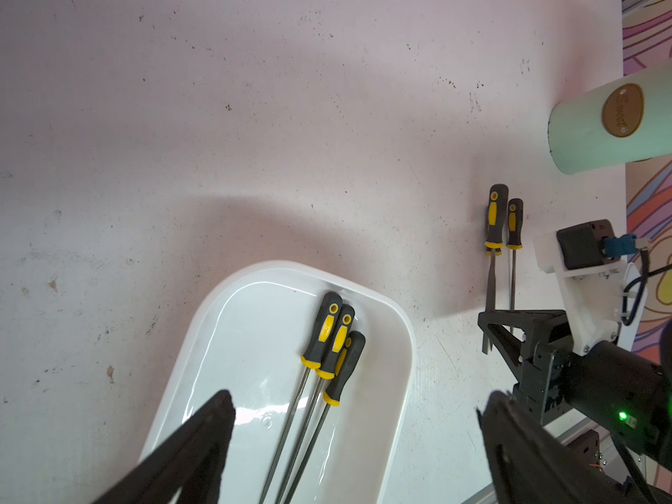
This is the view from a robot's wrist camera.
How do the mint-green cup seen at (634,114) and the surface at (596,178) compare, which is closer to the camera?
mint-green cup seen at (634,114)
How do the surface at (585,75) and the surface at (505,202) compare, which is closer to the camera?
surface at (505,202)
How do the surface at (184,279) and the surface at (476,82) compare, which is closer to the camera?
surface at (184,279)
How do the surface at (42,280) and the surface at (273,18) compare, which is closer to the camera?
surface at (42,280)
